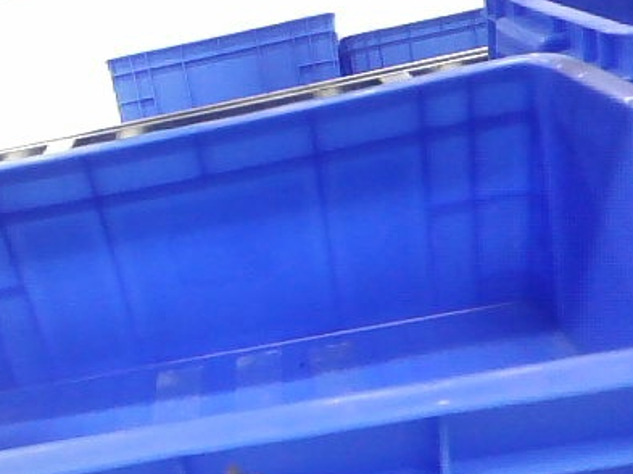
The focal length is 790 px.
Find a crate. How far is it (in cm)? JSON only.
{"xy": [293, 52], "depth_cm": 133.1}
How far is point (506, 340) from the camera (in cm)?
47.8
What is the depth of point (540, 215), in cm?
47.2
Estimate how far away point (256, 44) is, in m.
1.324
